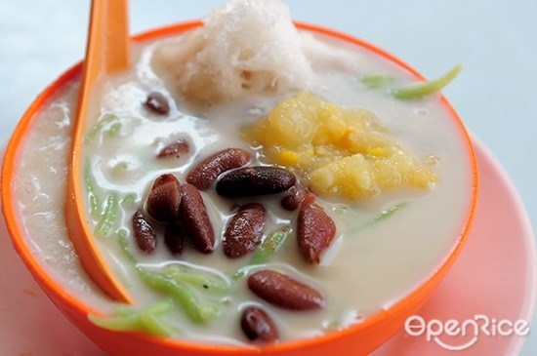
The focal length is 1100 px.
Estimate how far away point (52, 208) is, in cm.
27.5
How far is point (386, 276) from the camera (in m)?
0.260
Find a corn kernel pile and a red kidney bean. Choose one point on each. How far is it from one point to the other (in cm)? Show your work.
Corn kernel pile: at (335, 148), depth ≈ 28.8 cm
Red kidney bean: at (255, 181), depth ≈ 27.4 cm
Offset across the image ≈ 2.3 cm
Depth offset = 28.8 - 27.4 = 1.4 cm
Straight-line distance = sqrt(offset across the image^2 + depth offset^2) = sqrt(2.3^2 + 1.4^2) = 2.7 cm
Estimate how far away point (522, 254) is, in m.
0.303
